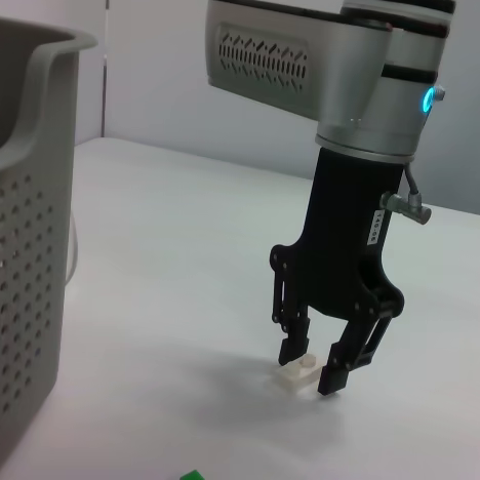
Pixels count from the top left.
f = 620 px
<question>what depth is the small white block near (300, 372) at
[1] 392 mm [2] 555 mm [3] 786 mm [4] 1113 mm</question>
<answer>1</answer>
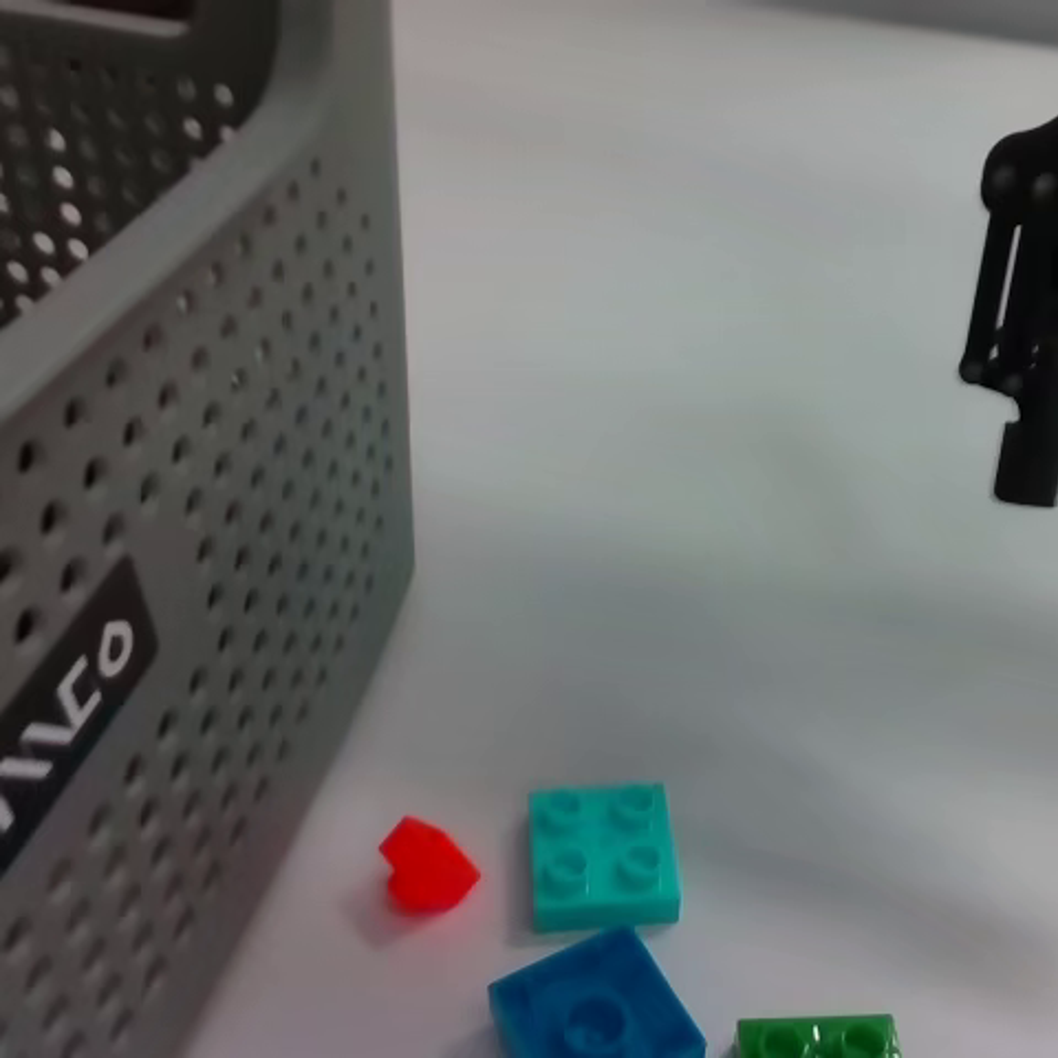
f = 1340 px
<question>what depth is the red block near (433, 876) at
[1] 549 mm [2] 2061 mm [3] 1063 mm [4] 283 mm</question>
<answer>4</answer>
